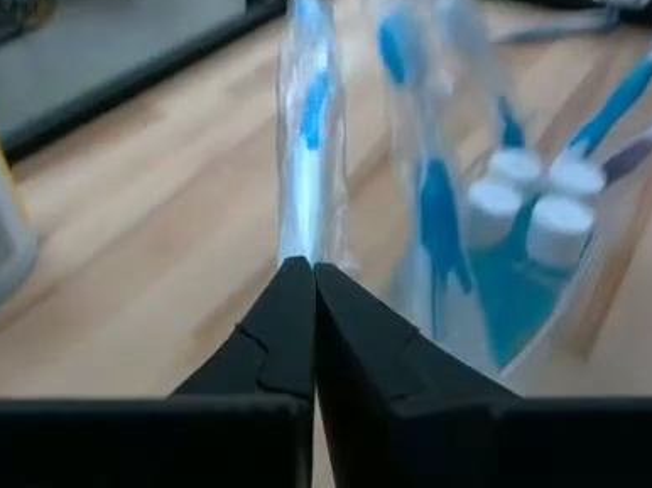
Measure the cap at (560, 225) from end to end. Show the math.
Physical size ~ 3.0 cm
Opposite edges: (547, 265), (570, 198)
Apparent size = sqrt((570 - 547)**2 + (265 - 198)**2) = 71 px
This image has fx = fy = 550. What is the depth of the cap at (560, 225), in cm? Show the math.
Depth = focal length * physical size / apparent size = 550 * 3.0 / 71 = 23.2 cm
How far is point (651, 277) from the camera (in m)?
0.316
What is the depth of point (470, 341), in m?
0.234
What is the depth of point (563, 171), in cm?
24.4
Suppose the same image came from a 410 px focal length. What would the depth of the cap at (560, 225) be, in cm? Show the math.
Depth = focal length * physical size / apparent size = 410 * 3.0 / 71 = 17.3 cm
